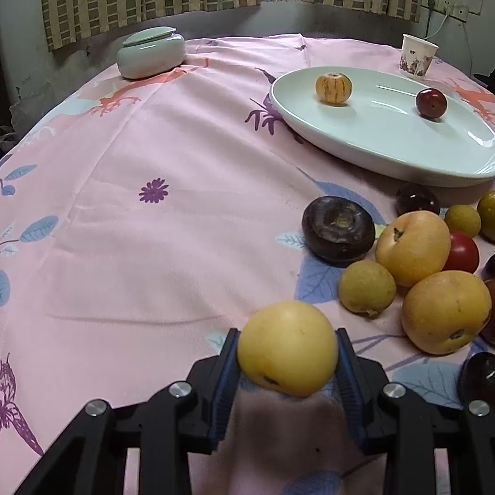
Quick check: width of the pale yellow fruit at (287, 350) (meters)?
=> 0.037 m
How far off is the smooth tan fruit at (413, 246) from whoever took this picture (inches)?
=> 5.1 in
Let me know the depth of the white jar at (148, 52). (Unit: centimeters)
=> 37.1 cm
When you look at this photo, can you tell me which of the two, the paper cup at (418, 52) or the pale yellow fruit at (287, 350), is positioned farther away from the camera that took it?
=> the paper cup
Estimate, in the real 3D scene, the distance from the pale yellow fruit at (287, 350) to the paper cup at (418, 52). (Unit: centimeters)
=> 56.3 cm
